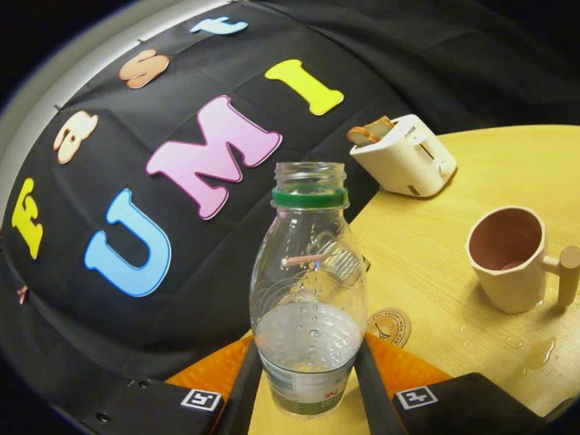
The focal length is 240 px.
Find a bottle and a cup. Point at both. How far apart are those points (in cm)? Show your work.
Bottle: pixel (307, 291), depth ≈ 9.2 cm
Cup: pixel (504, 245), depth ≈ 18.7 cm
Offset across the image ≈ 20.6 cm
Depth offset = 18.7 − 9.2 = 9.5 cm
Distance = √(offset across the image² + depth offset²) = √(20.6² + 9.5²) = 22.7 cm
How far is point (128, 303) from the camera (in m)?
0.58
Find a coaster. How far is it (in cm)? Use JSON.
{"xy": [390, 322], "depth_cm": 30.9}
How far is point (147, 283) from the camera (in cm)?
58.9
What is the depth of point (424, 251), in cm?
37.6
